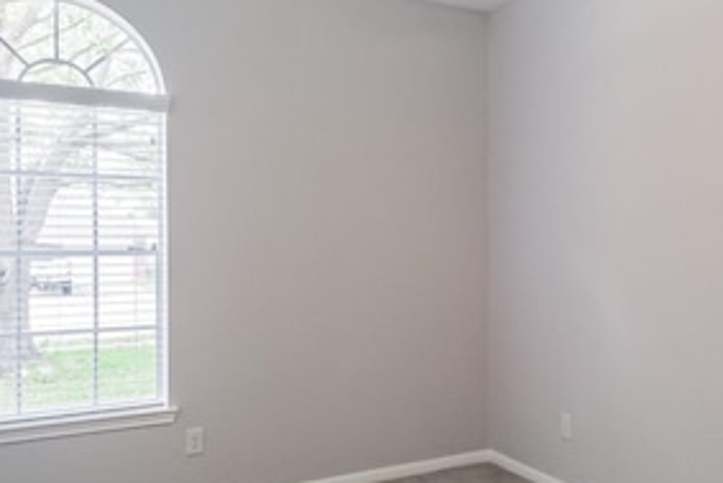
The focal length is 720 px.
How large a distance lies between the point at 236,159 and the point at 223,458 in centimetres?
148

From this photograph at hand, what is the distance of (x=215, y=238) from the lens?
3720 millimetres

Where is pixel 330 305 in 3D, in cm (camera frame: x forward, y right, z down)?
(396, -13, 34)

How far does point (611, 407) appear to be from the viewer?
10.9 feet

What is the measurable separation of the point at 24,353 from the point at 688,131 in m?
3.07

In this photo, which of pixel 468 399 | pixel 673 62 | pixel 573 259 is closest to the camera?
pixel 673 62

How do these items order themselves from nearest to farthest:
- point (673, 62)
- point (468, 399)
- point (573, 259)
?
point (673, 62) → point (573, 259) → point (468, 399)

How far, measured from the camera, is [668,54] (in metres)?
2.99

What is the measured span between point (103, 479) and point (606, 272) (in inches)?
99.6

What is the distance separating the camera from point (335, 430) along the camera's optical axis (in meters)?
3.97

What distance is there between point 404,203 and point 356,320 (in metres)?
0.72

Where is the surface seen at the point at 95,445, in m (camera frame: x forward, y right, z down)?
(3.54, -1.17, 0.93)

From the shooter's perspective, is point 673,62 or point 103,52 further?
point 103,52

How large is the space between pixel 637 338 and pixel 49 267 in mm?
2692

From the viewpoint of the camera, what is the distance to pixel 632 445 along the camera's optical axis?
320 centimetres

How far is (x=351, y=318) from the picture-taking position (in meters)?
4.01

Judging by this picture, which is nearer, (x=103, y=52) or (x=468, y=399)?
(x=103, y=52)

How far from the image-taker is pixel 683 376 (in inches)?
115

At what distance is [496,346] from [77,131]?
97.1 inches

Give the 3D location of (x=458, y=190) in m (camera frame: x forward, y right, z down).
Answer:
(4.26, 0.60, -0.30)

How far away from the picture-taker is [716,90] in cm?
274

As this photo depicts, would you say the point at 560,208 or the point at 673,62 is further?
the point at 560,208

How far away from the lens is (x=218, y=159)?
373cm
